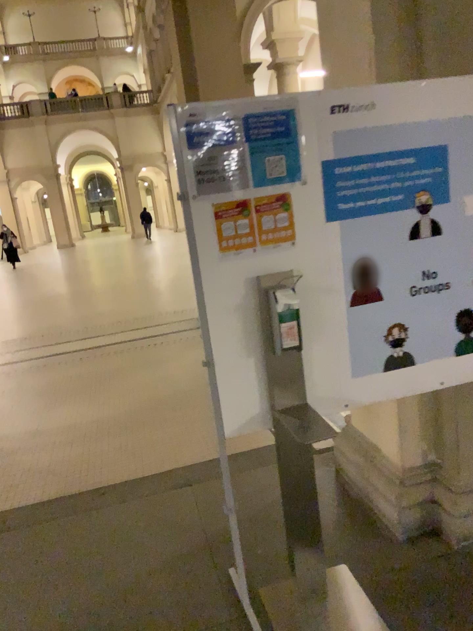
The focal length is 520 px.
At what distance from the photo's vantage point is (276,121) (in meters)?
1.79

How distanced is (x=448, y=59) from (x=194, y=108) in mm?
1028

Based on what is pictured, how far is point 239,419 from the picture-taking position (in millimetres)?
1958

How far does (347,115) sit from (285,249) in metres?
0.51

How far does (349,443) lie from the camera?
285 centimetres

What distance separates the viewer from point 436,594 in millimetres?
2043

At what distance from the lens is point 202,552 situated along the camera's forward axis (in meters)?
2.46

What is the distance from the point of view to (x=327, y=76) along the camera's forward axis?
2.48 metres

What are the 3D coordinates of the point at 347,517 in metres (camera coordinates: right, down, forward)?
(0.56, 1.04, 2.58)

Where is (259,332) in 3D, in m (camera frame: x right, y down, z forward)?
(0.09, 0.09, 1.91)

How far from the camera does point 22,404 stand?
4.81m

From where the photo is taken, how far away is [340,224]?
6.24 ft

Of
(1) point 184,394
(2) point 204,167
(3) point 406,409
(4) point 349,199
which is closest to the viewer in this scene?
(2) point 204,167

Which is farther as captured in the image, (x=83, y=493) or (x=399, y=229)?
(x=83, y=493)

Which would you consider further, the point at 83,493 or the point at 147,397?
the point at 147,397

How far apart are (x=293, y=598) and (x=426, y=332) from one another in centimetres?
120

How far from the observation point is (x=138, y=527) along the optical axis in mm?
2719

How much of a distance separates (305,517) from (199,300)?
4.72ft

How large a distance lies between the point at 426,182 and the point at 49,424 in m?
3.50

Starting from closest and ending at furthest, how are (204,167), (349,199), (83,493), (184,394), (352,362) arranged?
(204,167) < (349,199) < (352,362) < (83,493) < (184,394)

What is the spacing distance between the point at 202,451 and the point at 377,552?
57.4 inches

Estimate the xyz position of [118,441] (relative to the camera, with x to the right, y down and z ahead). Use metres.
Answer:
(-0.85, 0.96, 3.78)

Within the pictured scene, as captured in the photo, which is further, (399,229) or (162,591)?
(162,591)
